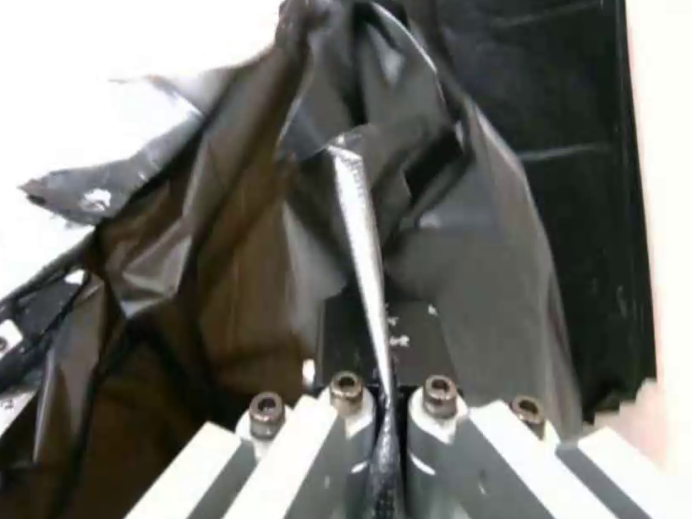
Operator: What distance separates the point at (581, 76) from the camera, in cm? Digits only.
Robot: 28.4
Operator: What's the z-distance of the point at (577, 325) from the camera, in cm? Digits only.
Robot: 34.2
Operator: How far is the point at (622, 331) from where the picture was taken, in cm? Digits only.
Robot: 33.1
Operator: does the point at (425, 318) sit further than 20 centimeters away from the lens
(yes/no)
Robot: No.
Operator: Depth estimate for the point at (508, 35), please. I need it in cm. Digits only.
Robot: 29.3
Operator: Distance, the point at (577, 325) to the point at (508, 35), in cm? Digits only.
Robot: 18.4
